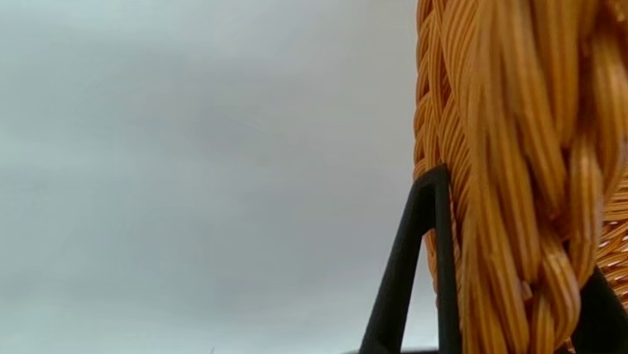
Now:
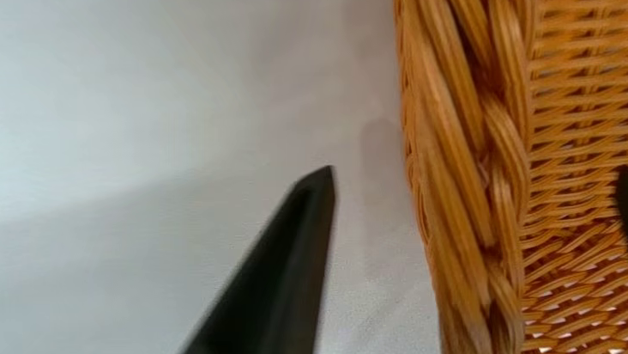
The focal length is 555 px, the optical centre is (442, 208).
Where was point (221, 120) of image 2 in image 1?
[390, 8]
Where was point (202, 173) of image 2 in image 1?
[370, 33]
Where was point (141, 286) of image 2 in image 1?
[312, 87]
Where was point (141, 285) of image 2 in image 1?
[313, 86]
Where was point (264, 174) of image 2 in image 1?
[398, 50]
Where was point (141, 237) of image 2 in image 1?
[326, 56]
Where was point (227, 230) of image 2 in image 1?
[367, 75]
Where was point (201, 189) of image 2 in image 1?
[365, 42]
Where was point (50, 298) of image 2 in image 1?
[267, 70]
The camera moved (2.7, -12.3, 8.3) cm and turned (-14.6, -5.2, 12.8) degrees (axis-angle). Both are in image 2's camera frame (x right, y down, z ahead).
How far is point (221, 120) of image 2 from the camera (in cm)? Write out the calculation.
Same point in image 1: (390, 8)
Lens distortion: small
Corrected for the turn = (390, 8) rotated by (14.6, 5.2, -12.8) degrees = (371, -154)
Disparity in y = -154 − 120 = -274 px
Pixels from centre = -154 − 208 = -362 px
Depth = (focal length × move down − pixels from centre × move ahead) / disparity = (555 × (-12.3) − (-362) × 8.3) / (-274) = (-6826.5 − (-3004.6)) / (-274) = -3821.9 / (-274) = 13.9 cm
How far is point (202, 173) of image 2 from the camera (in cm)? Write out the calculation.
Same point in image 1: (370, 33)
Lens distortion: small
Corrected for the turn = (370, 33) rotated by (14.6, 5.2, -12.8) degrees = (357, -118)
Disparity in y = -118 − 173 = -291 px
Pixels from centre = -118 − 208 = -326 px
Depth = (focal length × move down − pixels from centre × move ahead) / disparity = (555 × (-12.3) − (-326) × 8.3) / (-291) = (-6826.5 − (-2705.8)) / (-291) = -4120.7 / (-291) = 14.2 cm
